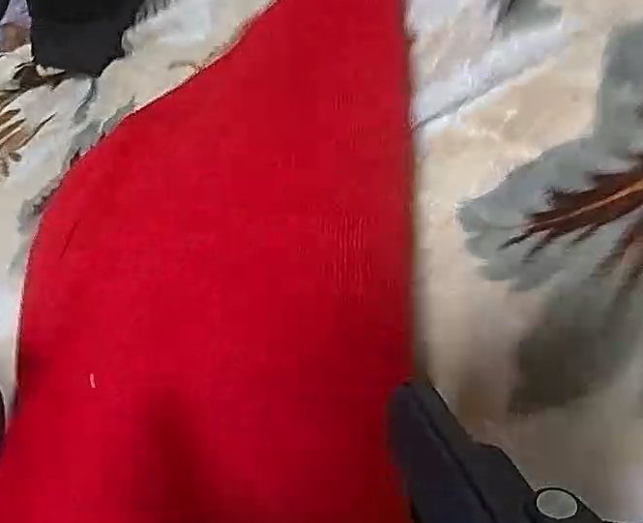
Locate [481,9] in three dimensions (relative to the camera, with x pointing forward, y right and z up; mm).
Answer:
(246, 77, 110)

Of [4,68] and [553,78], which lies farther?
[4,68]

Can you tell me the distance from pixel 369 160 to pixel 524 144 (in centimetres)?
6.0

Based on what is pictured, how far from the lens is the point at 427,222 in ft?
0.72

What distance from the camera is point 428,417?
4.14 inches

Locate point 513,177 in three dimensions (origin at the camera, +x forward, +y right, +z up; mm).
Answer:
(206, 70, 29)

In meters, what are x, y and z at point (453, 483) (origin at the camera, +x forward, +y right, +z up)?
(0.091, 0.023, -0.036)

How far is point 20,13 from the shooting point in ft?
2.00

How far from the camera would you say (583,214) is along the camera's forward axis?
184 mm

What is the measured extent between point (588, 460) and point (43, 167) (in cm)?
46.9

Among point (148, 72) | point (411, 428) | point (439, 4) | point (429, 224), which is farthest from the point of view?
point (148, 72)

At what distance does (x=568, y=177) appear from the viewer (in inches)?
7.62

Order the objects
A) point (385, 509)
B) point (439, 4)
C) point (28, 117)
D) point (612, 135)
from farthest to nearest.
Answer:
point (28, 117)
point (439, 4)
point (612, 135)
point (385, 509)

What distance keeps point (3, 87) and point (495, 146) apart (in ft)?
1.86

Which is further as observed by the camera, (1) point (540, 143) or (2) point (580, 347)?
(1) point (540, 143)

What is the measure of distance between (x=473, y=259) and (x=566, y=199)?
39 millimetres

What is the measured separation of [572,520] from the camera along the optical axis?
0.08 meters

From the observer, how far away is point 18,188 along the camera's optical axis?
48.6 cm

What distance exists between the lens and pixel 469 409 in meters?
0.18

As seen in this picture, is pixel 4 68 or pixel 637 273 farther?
pixel 4 68

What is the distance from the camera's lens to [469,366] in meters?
0.18

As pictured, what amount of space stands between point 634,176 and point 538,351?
0.07m
